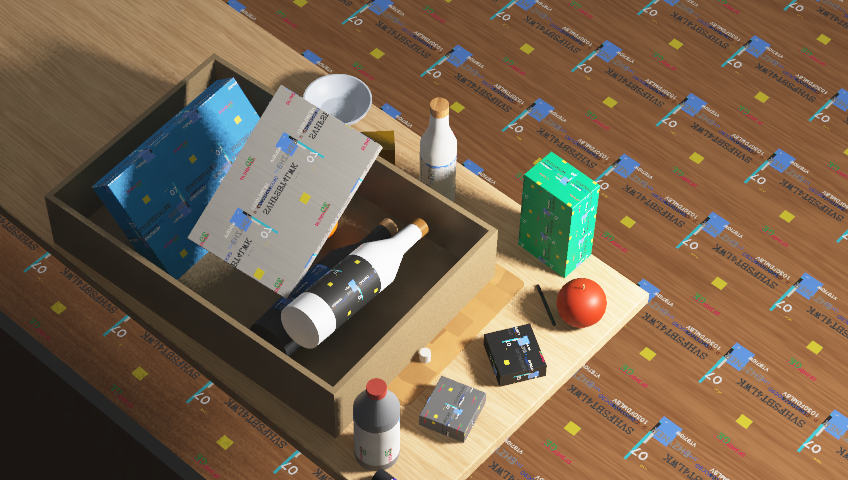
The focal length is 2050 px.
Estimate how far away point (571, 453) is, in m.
4.218
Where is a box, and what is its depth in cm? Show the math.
Position in the image: (452, 409)
Edge pixels: (442, 433), (462, 384)
Span in pixels = sqrt((462 - 442)^2 + (433 - 384)^2) = 53 px
Physical span: about 8.5 cm
Depth = focal length * physical span / span in pixels = 2050 * 8.5 / 53 = 328.8 cm
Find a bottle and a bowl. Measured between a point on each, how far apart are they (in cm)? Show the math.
Bottle: pixel (348, 287), depth: about 312.7 cm
Bowl: pixel (340, 97), depth: about 354.8 cm
Offset in the image plane: about 32.0 cm
Depth offset = 354.8 - 312.7 = 42.1 cm
Total distance = sqrt(offset in the image plane^2 + depth offset^2) = sqrt(32.0^2 + 42.1^2) = 52.9 cm
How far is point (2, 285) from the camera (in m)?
4.462
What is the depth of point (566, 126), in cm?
476.7
